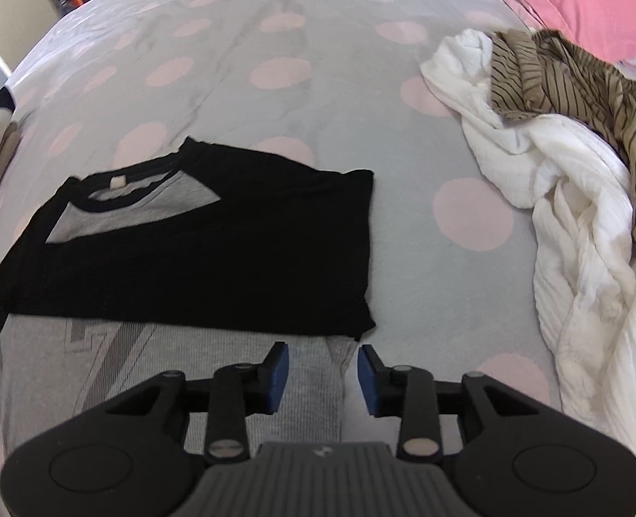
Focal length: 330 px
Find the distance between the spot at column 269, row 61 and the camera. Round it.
37 centimeters

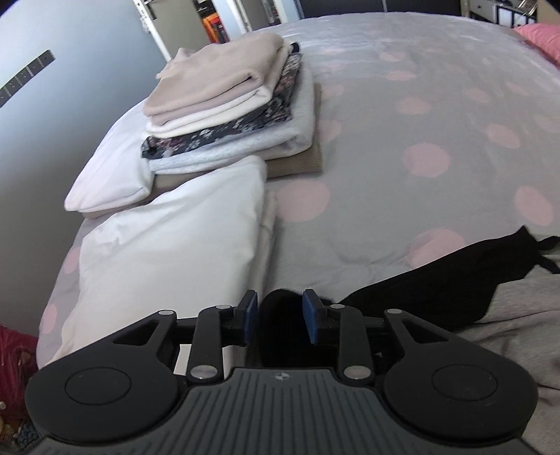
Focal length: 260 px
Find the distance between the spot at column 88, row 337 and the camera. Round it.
21 centimeters

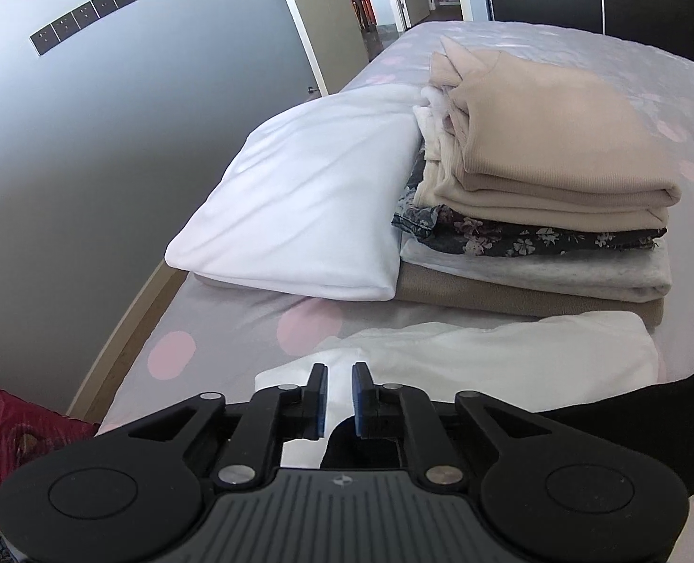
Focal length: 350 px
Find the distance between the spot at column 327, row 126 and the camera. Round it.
41 centimeters

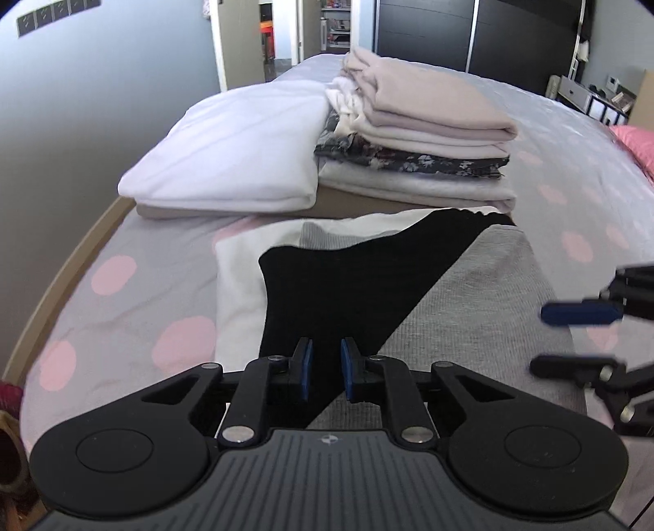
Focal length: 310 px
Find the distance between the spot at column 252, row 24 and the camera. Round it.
169 centimeters

